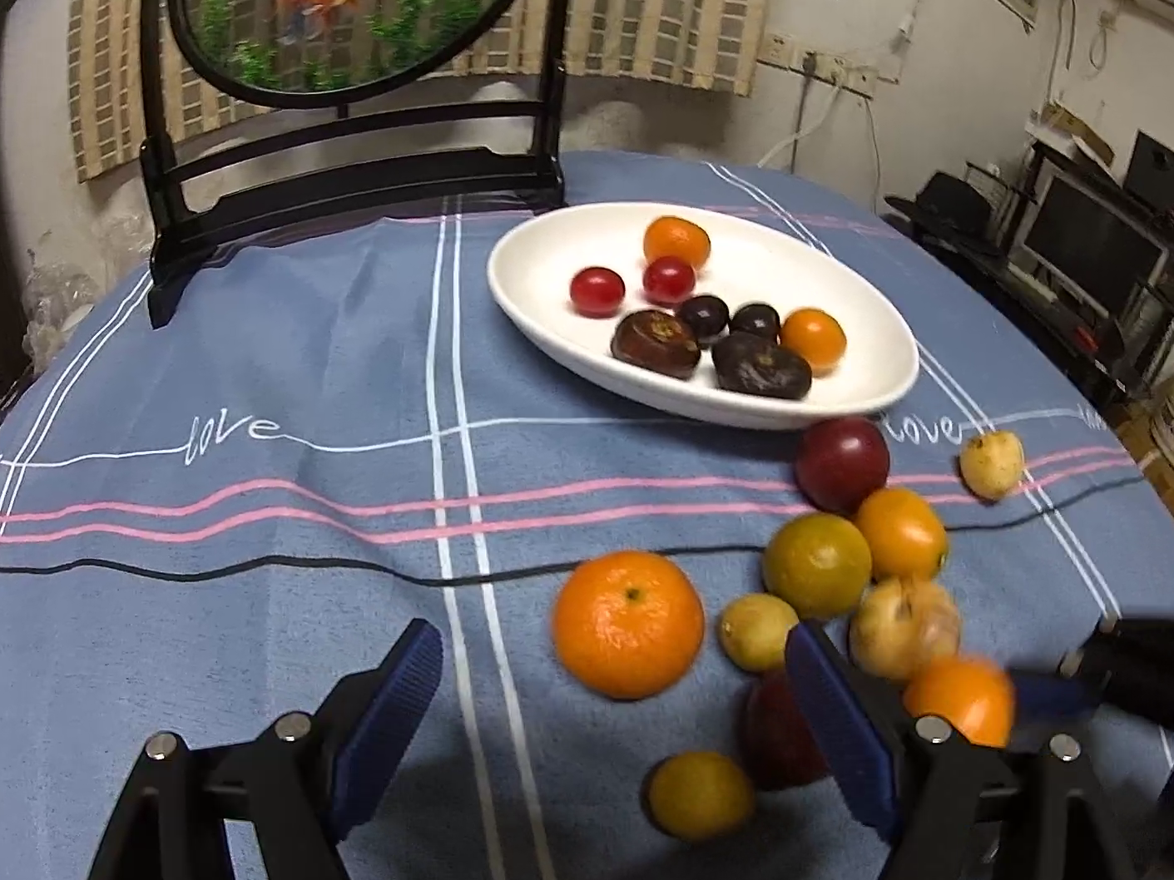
(1) Which image half, right or left, should the arm drop a lid in so it shares a side with the yellow-green citrus?
Solution: right
(2) If I push the orange @ (962, 695) from its right side, will it move toward the centre or away from the centre of the photo?
Solution: toward the centre
(3) Would sliding the yellow-green citrus a little leftward in the image bring it nearer to the lone pale yellow fruit @ (993, 464)?
Solution: no
(4) If the two objects switched spots, which would shift right in the camera's view, the orange @ (962, 695) or the large mandarin @ (629, 625)?
Solution: the large mandarin
